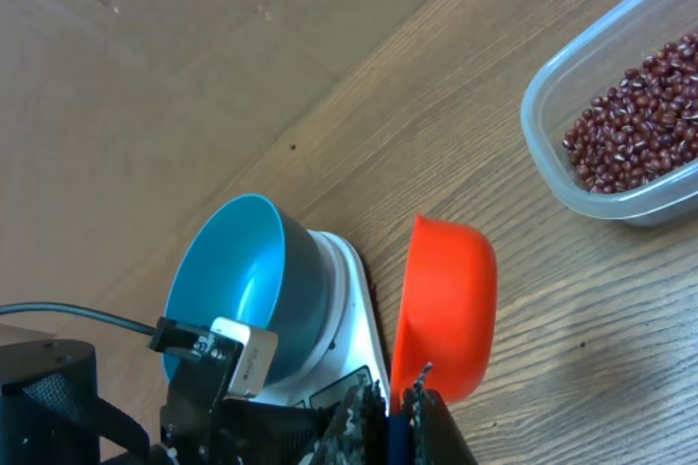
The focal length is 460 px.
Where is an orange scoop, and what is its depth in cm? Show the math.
Location: (448, 304)
Opposite edges: (401, 313), (493, 326)
Apparent size = √((493 - 401)² + (326 - 313)²) = 93 px
Physical size ≈ 2.7 cm
Distance from the camera = focal length × physical size / apparent size = 460 × 2.7 / 93 = 13.4 cm
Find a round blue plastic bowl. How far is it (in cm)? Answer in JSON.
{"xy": [250, 280], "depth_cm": 44.1}
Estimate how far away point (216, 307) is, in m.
0.433
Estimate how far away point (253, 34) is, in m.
0.506
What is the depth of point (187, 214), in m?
0.704
